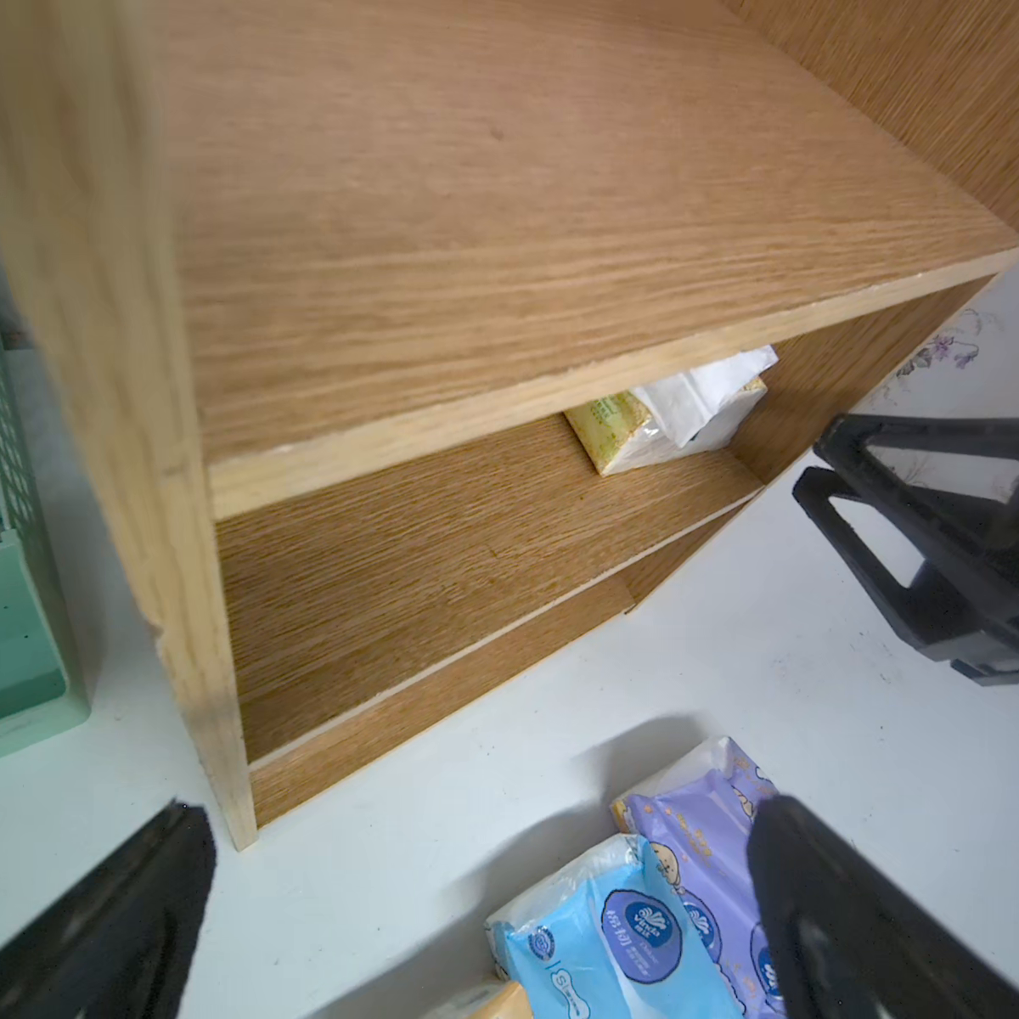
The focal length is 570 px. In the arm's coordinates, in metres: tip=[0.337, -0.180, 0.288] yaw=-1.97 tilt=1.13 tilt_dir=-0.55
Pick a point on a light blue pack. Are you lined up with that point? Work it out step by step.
Light blue pack: at (599, 942)
Spot straight below the gripper: (330, 918)
Gap right in the picture ≈ 0.138 m
Gap up in the picture ≈ -0.010 m
Picture right, in the arm's axes = (cos(yaw), sin(yaw)) = (cos(-1.97), sin(-1.97)) = (-0.389, -0.921)
Picture up, in the arm's axes = (-sin(yaw), cos(yaw)) = (0.921, -0.389)
Move = gap right × picture right + gap up × picture up = 0.138 × (-0.389, -0.921) + (-0.010) × (0.921, -0.389) = (-0.063, -0.123) m
New position = tip + move = (0.337, -0.180) + (-0.063, -0.123) = (0.274, -0.303) m
Distance to move = √((-0.063)² + (-0.123)²) = 0.138 m
Lined up (within 0.02 m)? 0.138 ≥ 0.02, so no
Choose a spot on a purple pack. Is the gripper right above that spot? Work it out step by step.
Purple pack: at (690, 808)
Spot straight below the gripper: (330, 918)
Gap right in the picture ≈ 0.202 m
Gap up in the picture ≈ 0.052 m
Picture right, in the arm's axes = (cos(yaw), sin(yaw)) = (cos(-1.97), sin(-1.97)) = (-0.389, -0.921)
Picture up, in the arm's axes = (-sin(yaw), cos(yaw)) = (0.921, -0.389)
Move = gap right × picture right + gap up × picture up = 0.202 × (-0.389, -0.921) + 0.052 × (0.921, -0.389) = (-0.031, -0.206) m
New position = tip + move = (0.337, -0.180) + (-0.031, -0.206) = (0.306, -0.386) m
Distance to move = √((-0.031)² + (-0.206)²) = 0.208 m
Lined up (within 0.02 m)? 0.208 ≥ 0.02, so no
